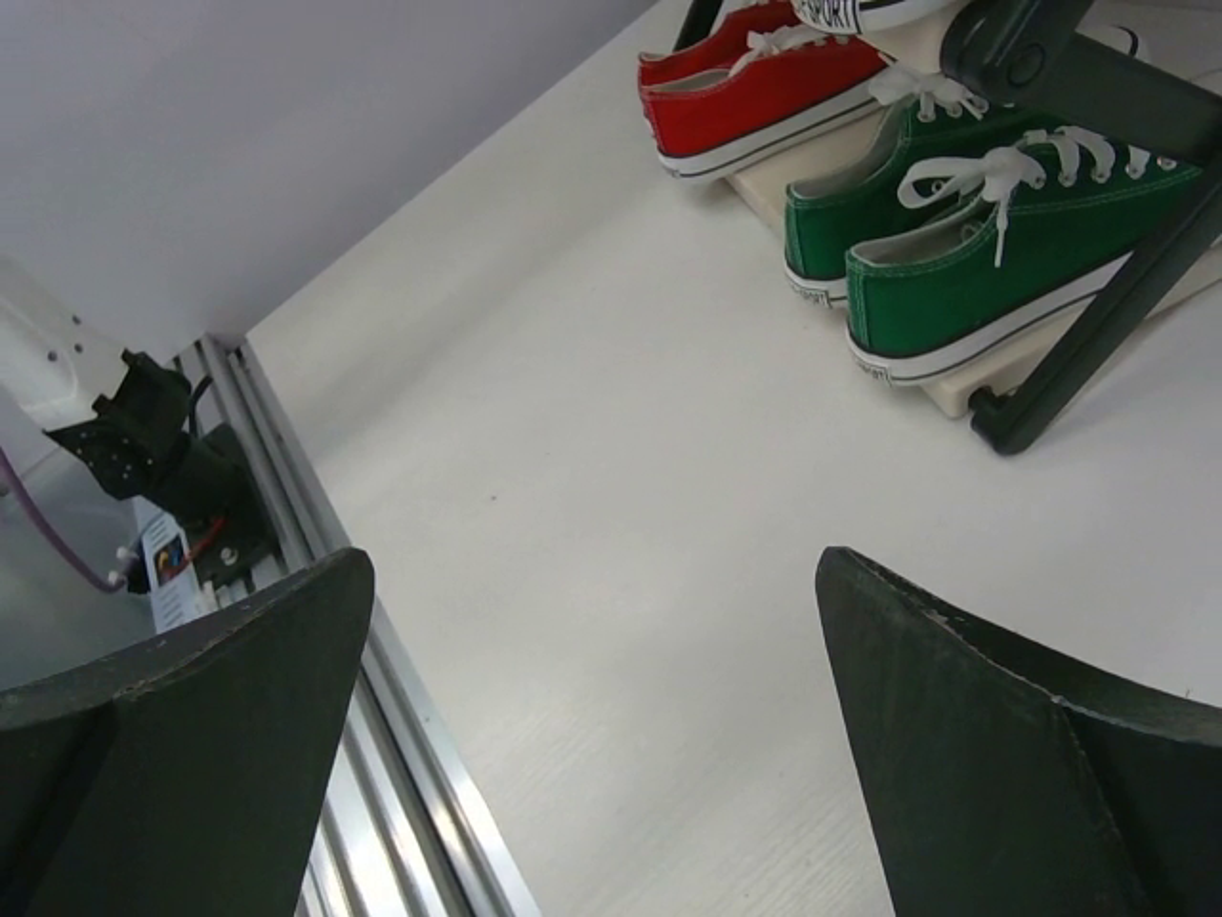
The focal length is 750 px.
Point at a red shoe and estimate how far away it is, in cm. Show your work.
Location: (795, 86)
Opposite edges: (746, 51), (788, 148)
Size in the image = sqrt((788 - 746)**2 + (148 - 51)**2) = 106 px
Physical size ~ 7.5 cm
Depth = focal length * physical size / size in the image = 750 * 7.5 / 106 = 53.1 cm
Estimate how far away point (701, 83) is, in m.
0.566
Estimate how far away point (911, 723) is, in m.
0.105
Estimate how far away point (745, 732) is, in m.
0.365
